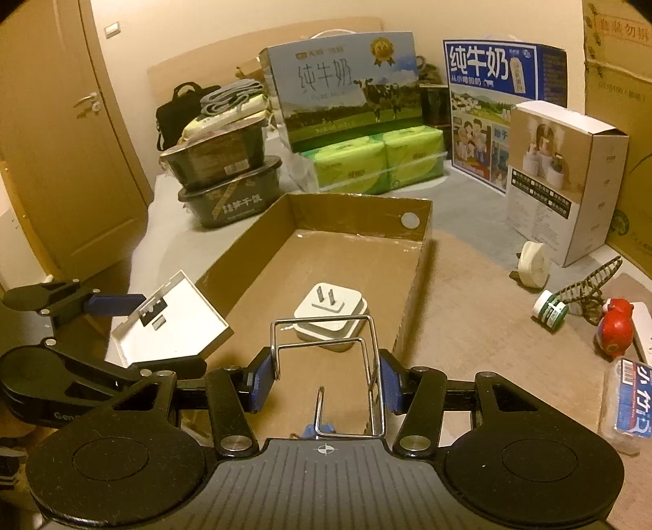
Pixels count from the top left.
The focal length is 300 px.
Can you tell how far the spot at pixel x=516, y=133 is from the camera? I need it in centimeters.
Approximately 30.6 centimeters.
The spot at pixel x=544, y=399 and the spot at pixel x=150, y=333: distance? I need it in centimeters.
It comes to 33.7 centimeters.
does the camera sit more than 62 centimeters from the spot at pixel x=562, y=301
No
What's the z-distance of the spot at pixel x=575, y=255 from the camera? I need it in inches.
11.9 inches.
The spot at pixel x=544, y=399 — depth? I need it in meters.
Its depth is about 0.202 meters.
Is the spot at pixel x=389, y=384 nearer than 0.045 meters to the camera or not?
No
